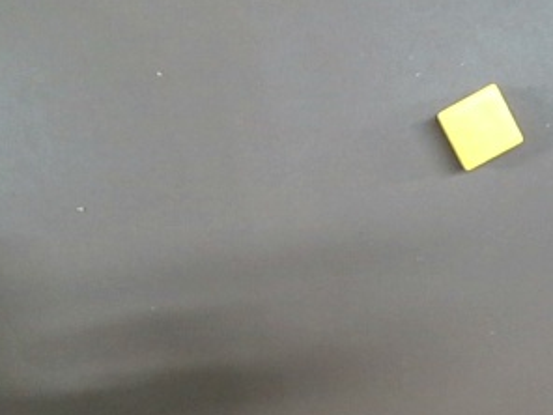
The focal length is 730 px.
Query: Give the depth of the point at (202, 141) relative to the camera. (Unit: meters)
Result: ~0.634 meters
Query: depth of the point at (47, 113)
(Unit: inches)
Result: ~25.9 inches
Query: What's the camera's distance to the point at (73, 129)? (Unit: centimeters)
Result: ~65.6 centimeters
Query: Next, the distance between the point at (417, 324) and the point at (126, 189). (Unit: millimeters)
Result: ~276 millimeters
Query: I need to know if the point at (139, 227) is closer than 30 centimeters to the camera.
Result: nope
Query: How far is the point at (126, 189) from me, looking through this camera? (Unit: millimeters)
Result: ~651 millimeters
